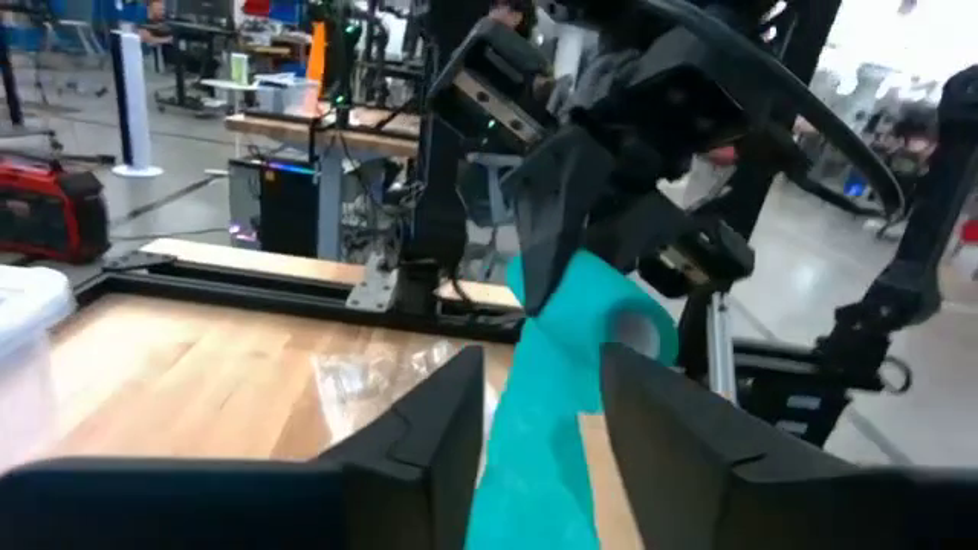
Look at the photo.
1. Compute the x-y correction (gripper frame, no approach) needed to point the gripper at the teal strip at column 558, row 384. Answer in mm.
Right 14 mm; down 44 mm.
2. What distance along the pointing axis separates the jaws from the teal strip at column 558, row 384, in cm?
6 cm.
